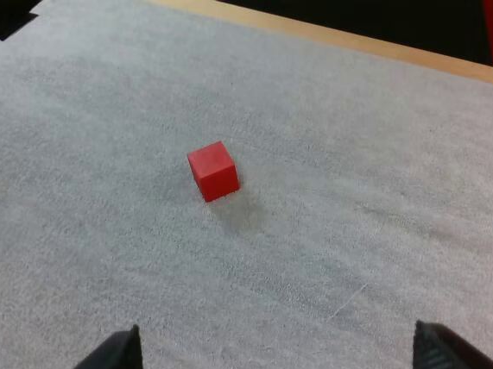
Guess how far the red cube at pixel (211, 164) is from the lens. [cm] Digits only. 52.6
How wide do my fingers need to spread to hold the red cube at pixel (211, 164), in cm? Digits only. 4.1
